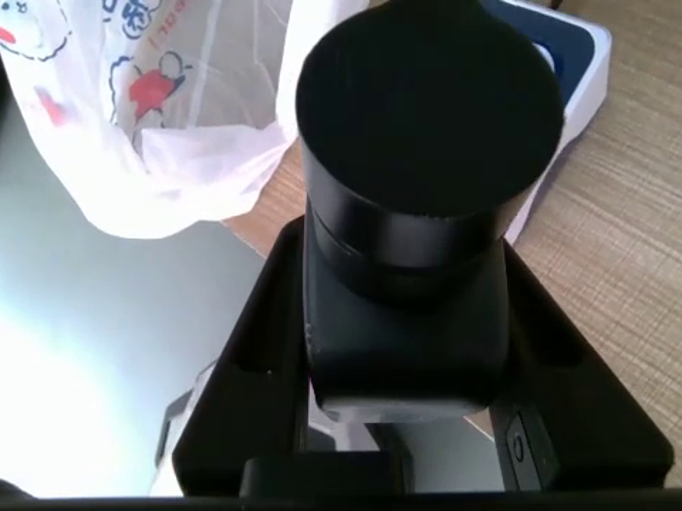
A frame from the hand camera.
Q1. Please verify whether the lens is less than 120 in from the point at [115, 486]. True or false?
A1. true

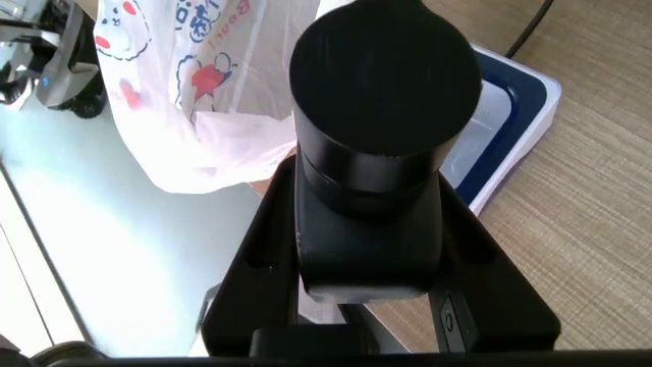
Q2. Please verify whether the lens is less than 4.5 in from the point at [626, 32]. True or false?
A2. false

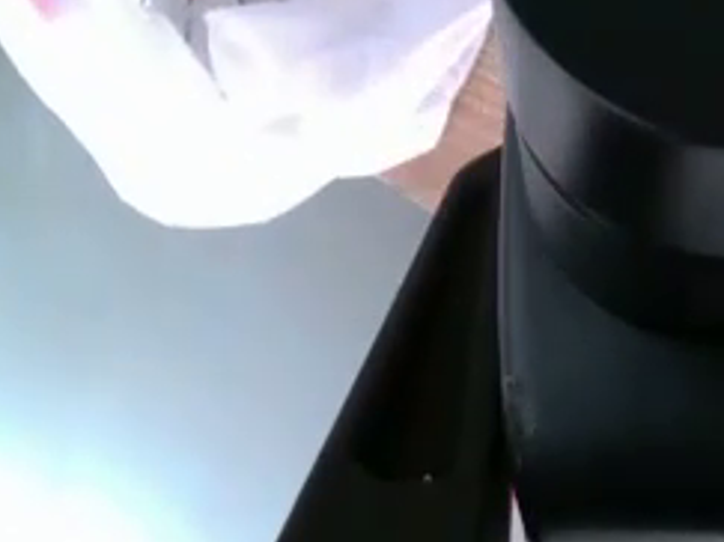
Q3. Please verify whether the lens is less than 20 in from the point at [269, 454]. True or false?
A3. false

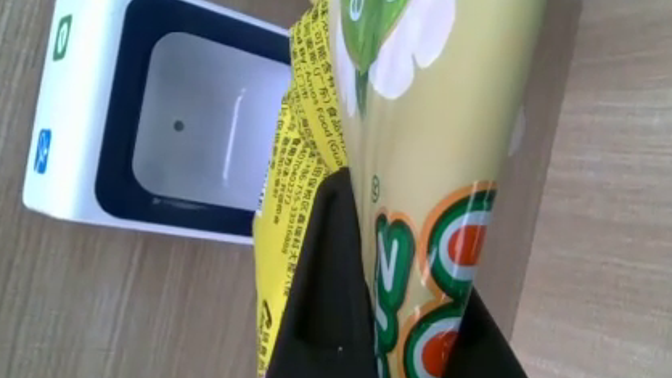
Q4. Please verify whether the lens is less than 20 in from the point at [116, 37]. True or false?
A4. true

